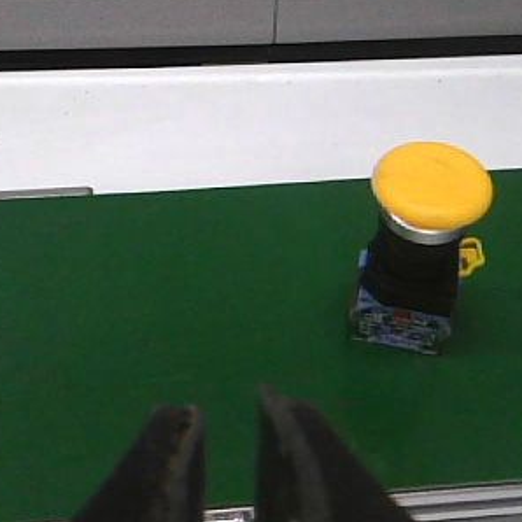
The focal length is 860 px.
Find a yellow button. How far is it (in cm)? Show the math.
Pixel: (430, 184)
Edges: (373, 186), (491, 186)
Size in the image = 491 - 373 = 118 px
Physical size ≈ 3.8 cm
Depth = focal length · physical size / size in the image = 860 · 3.8 / 118 = 27.7 cm
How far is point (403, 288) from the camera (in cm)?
30.1
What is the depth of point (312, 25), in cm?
54.5
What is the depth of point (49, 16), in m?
0.525
